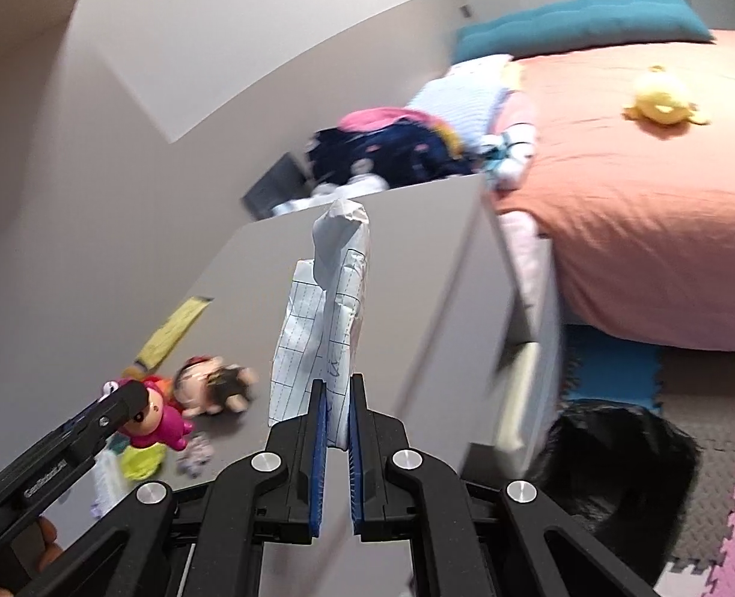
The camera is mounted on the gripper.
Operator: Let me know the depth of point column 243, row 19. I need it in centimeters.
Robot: Approx. 66.3 cm
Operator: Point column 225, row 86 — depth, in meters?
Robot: Approx. 0.653 m
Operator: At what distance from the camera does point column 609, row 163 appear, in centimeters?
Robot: Approx. 69.6 cm
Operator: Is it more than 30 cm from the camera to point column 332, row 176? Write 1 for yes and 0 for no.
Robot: 1
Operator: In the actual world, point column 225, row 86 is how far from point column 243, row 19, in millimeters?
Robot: Approx. 218 mm
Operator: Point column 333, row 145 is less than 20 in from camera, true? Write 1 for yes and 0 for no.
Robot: 0
